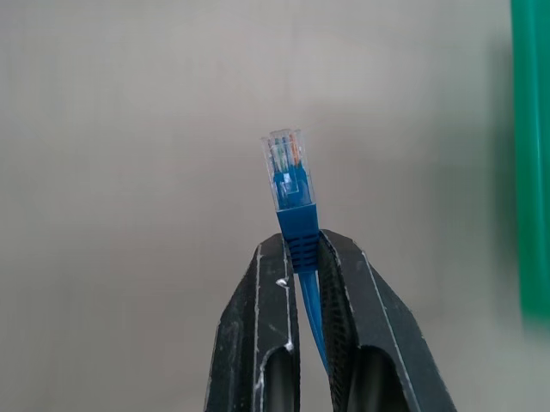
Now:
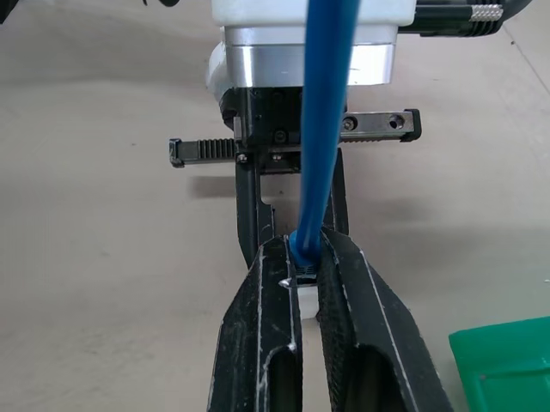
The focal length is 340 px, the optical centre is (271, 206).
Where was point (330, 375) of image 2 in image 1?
on the gripper
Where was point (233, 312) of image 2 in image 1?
on the gripper
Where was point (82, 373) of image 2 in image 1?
[111, 26]
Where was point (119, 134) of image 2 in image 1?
out of view
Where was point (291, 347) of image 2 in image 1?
on the gripper
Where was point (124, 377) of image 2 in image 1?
[152, 31]
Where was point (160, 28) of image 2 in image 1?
out of view
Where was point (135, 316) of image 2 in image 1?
out of view
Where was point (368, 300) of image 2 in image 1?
on the gripper
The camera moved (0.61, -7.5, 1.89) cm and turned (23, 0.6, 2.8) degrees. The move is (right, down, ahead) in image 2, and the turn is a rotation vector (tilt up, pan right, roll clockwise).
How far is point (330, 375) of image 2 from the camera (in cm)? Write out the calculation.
In image 1: it moves with the camera, so can't triangulate
Depth ≈ 7.1 cm
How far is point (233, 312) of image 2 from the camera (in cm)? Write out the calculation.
In image 1: it moves with the camera, so can't triangulate
Depth ≈ 6.7 cm
